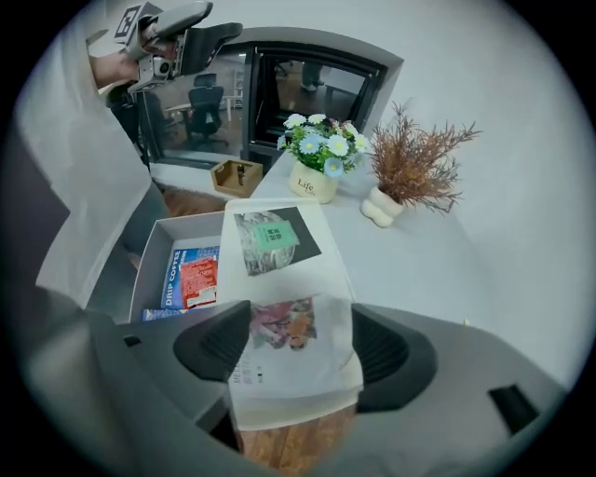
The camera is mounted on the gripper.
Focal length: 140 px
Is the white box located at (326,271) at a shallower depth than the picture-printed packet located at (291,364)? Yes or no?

No

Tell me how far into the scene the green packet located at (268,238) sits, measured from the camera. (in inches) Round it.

6 inches

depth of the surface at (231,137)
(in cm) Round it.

114 centimeters

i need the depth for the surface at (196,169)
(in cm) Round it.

137 centimeters

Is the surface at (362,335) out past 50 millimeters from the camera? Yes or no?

Yes

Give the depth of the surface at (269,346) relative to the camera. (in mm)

102 millimeters

